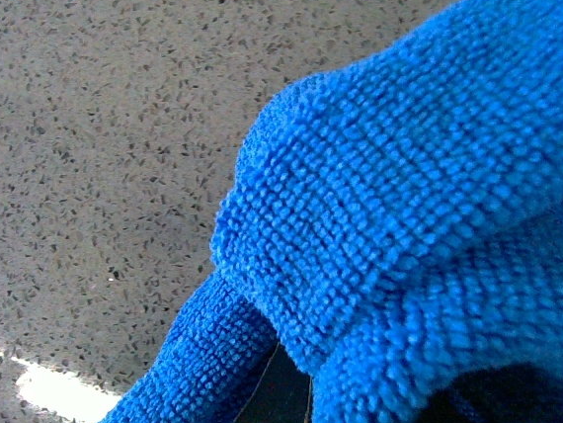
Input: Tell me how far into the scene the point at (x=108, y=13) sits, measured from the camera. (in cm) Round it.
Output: ~14 cm
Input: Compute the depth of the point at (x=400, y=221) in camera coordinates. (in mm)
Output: ~55 mm
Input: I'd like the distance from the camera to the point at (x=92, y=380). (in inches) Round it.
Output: ~5 in
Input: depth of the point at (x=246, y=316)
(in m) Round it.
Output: ~0.08 m
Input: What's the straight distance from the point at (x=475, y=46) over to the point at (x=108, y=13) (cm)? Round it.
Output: ~13 cm
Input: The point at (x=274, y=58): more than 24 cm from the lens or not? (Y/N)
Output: N
